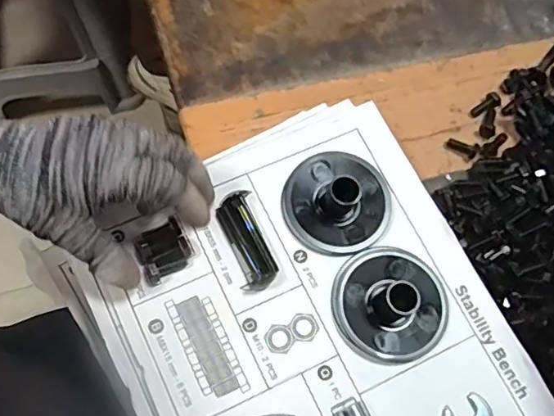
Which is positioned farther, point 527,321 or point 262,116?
point 262,116

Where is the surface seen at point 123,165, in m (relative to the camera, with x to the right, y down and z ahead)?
(-0.082, -0.022, 0.283)

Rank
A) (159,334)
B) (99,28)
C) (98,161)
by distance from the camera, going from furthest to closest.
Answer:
(99,28), (159,334), (98,161)

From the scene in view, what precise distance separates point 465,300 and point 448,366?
1.82 inches

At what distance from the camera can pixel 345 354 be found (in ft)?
1.09

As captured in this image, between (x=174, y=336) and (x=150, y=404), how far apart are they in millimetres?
42

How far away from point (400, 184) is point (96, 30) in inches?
32.87

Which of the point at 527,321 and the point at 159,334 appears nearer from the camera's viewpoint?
the point at 159,334

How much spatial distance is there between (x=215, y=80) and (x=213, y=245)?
162mm

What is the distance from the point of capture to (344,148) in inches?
15.04

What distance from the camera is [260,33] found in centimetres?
46.5

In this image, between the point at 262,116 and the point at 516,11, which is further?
the point at 516,11

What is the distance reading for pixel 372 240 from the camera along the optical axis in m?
0.36

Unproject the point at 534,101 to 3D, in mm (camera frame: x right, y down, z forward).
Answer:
(210, -87, 456)

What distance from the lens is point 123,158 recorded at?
285 millimetres

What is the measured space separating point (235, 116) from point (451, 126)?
180mm

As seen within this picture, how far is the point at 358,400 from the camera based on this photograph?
0.32 m

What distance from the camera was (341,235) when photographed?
1.175 feet

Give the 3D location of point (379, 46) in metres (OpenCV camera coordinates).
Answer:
(0.089, -0.141, 0.483)

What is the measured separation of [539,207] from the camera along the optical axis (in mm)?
416

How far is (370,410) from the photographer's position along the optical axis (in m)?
0.32

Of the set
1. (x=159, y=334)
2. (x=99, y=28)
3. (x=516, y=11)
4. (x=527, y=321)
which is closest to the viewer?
(x=159, y=334)

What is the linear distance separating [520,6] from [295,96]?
24.3 centimetres
